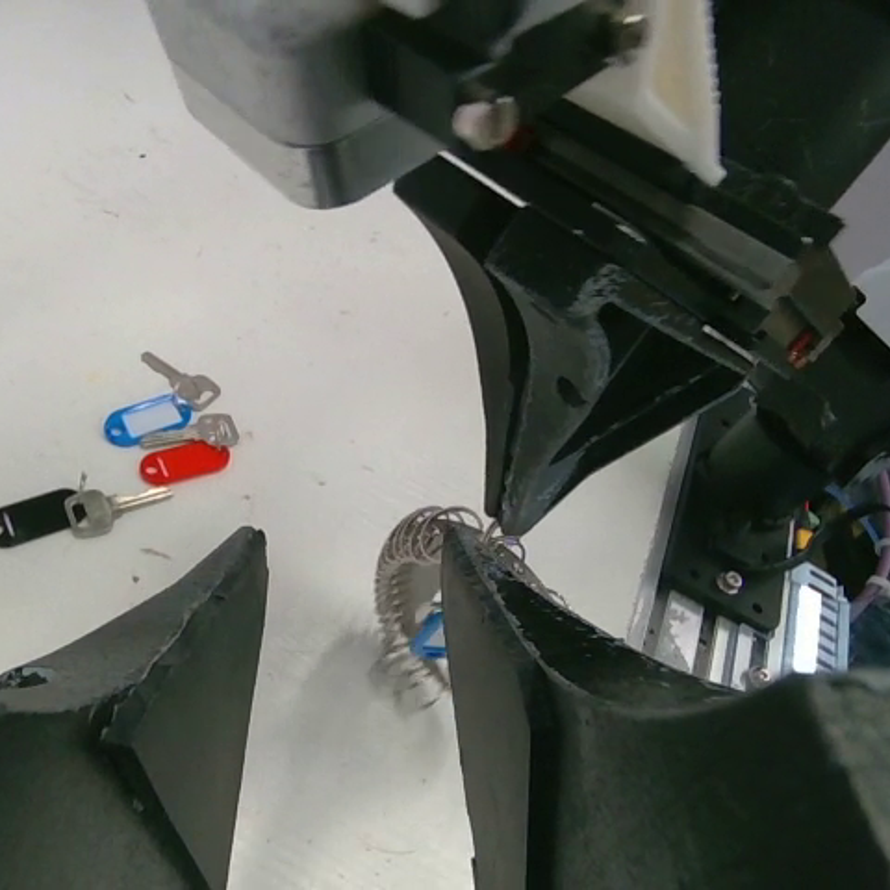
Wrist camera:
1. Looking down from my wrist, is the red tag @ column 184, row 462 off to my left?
Yes.
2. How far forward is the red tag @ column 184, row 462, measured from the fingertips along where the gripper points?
16.3cm.
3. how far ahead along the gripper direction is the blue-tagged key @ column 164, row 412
19.4cm.
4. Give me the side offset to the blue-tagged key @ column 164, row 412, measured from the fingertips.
Left 11.0cm.
